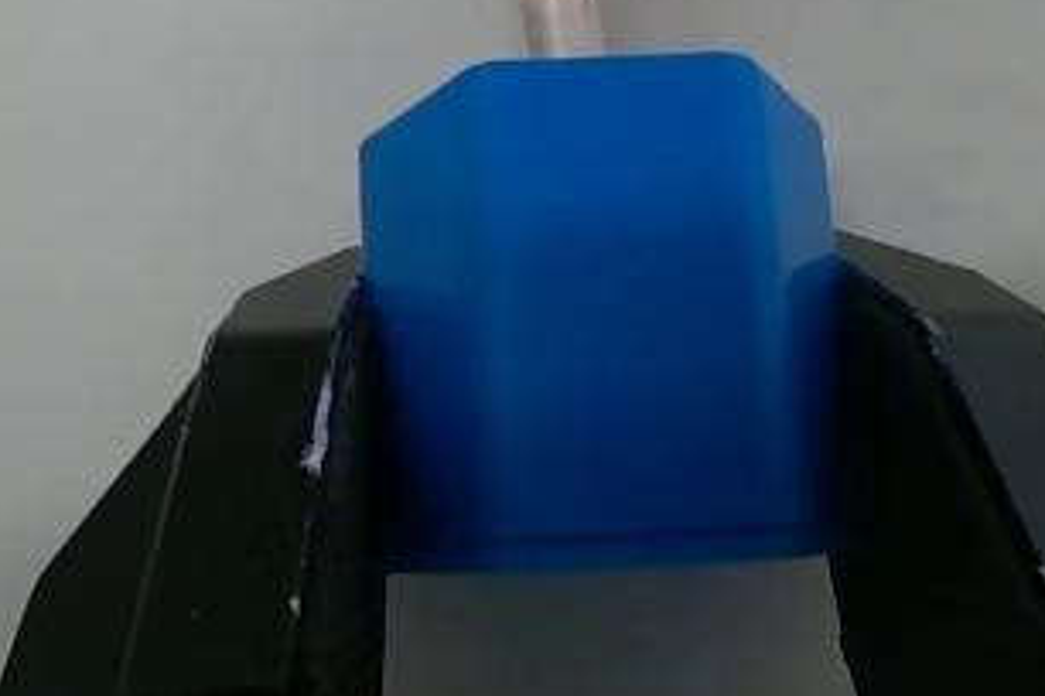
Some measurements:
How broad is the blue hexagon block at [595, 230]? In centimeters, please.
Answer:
2.8 cm
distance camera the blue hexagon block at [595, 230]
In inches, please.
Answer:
3.1 in
